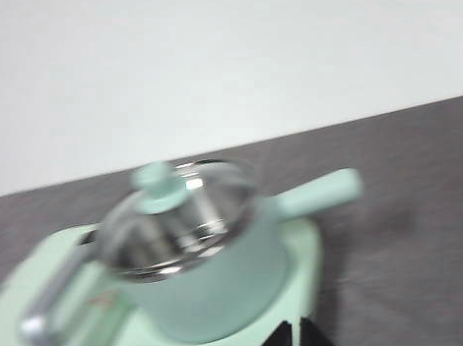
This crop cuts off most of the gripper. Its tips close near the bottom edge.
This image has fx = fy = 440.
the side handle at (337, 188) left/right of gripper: right
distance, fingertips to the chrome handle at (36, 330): 12.8in
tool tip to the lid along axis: 9.9in
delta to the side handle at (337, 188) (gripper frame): right: 1.5in, down: 1.4in, forward: 10.7in
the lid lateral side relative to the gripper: left
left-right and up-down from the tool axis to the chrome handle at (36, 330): left: 8.3in, down: 5.4in
